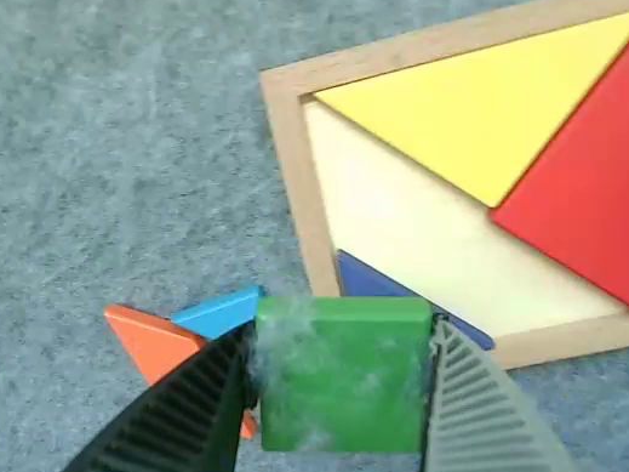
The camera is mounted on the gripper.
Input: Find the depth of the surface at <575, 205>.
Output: 7.0 in
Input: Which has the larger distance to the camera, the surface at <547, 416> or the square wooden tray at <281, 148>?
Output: The surface at <547, 416>
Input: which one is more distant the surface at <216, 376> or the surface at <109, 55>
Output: The surface at <109, 55>
